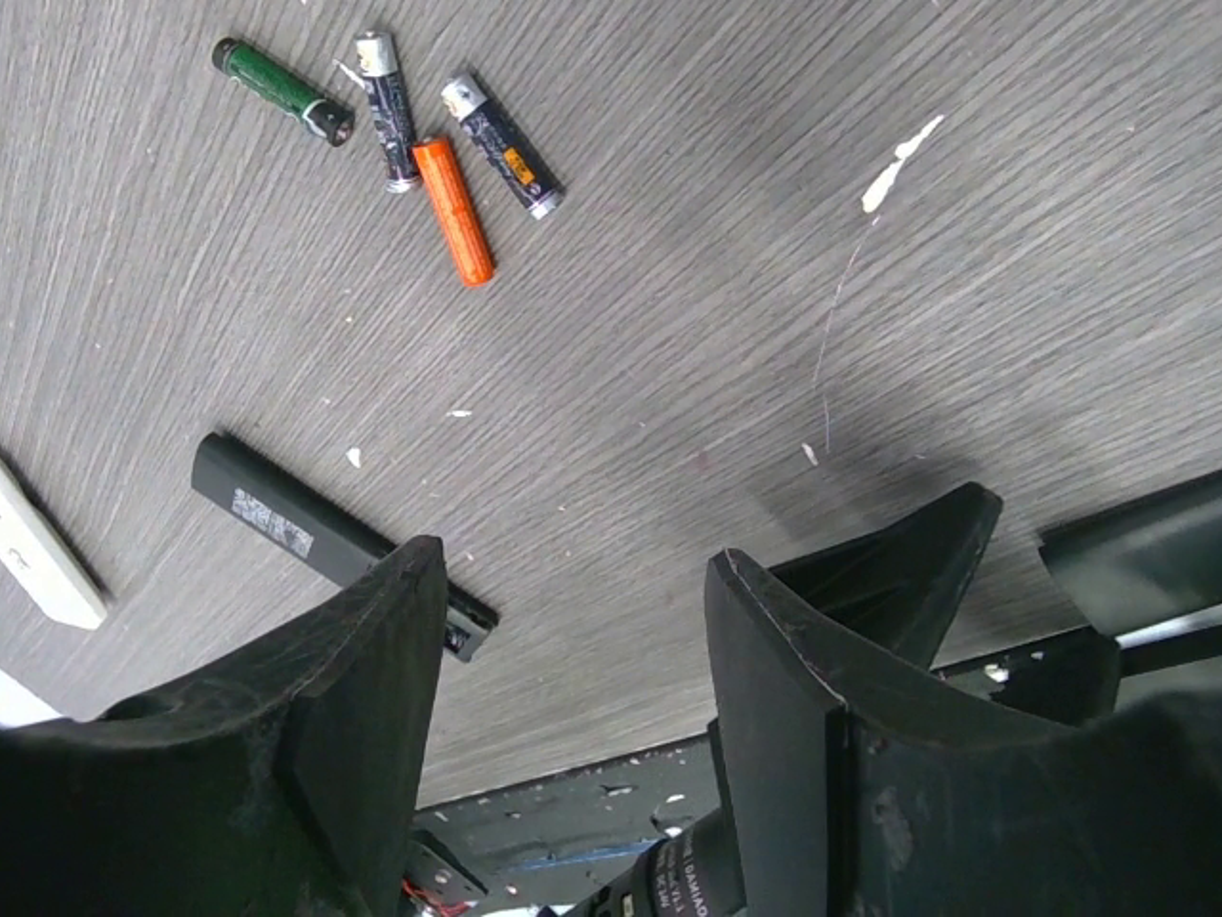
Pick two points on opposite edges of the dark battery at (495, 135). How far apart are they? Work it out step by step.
Actual size: about 4.1 cm
Edges: (453, 81), (552, 207)
Size in pixels = sqrt((552 - 453)^2 + (207 - 81)^2) = 160 px
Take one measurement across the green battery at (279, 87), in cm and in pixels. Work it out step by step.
Actual size: about 4.5 cm
Edges: (217, 47), (350, 133)
Size in pixels = sqrt((350 - 217)^2 + (133 - 47)^2) = 158 px
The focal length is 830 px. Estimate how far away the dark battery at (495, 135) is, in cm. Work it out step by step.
Distance from the camera = focal length * actual size / size in pixels = 830 * 4.1 / 160 = 21.3 cm
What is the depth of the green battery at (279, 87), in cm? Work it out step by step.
Distance from the camera = focal length * actual size / size in pixels = 830 * 4.5 / 158 = 23.6 cm
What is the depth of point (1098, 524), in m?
0.230
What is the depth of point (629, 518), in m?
0.300
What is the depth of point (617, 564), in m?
0.319
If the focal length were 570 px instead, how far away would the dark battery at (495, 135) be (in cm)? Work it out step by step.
Distance from the camera = focal length * actual size / size in pixels = 570 * 4.1 / 160 = 14.6 cm
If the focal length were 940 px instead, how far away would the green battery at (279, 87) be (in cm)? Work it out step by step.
Distance from the camera = focal length * actual size / size in pixels = 940 * 4.5 / 158 = 26.8 cm
